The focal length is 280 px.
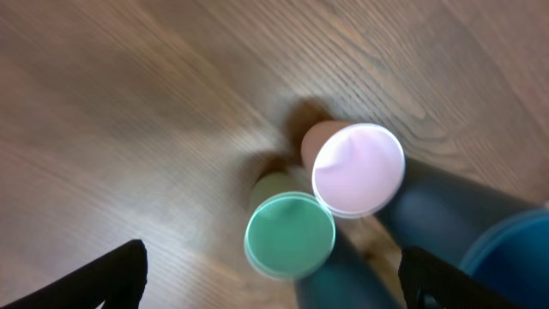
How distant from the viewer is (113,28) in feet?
0.806

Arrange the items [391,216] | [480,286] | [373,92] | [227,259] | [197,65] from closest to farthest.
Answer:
[480,286]
[391,216]
[197,65]
[373,92]
[227,259]

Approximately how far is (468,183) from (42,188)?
0.382m

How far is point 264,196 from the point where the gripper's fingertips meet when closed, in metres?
0.139

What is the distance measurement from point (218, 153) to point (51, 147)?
15.9 cm

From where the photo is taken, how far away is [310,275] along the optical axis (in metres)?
0.238

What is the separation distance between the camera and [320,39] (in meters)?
0.270

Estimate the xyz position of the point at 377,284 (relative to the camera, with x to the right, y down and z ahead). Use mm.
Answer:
(81, 103, 221)

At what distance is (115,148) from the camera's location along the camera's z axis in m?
0.274

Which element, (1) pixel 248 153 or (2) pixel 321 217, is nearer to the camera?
(2) pixel 321 217

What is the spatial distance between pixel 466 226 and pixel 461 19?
0.751 feet

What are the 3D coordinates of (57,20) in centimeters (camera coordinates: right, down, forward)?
(-18.9, -11.7, 23.8)

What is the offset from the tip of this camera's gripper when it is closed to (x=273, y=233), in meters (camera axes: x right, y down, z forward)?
(-0.002, 0.042, 0.175)

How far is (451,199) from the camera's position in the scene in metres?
0.191

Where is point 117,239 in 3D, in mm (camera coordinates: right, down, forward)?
(-172, 91, 300)

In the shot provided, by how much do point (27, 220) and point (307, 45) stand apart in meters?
0.333

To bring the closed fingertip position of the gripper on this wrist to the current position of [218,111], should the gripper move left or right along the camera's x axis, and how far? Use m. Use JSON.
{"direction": "left", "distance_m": 0.056}

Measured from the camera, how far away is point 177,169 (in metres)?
0.288

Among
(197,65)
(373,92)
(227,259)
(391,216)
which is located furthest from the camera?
(227,259)

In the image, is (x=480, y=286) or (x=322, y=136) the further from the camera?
(x=322, y=136)

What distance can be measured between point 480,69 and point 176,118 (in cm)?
32.8

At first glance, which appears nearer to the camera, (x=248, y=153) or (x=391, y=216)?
(x=391, y=216)

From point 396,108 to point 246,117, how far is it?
162 mm

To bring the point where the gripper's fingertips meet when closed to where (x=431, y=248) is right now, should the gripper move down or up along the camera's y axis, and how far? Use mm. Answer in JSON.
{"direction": "down", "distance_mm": 27}

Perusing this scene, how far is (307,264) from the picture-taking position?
0.239 meters

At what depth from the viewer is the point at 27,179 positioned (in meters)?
0.271

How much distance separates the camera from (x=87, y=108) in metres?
0.261
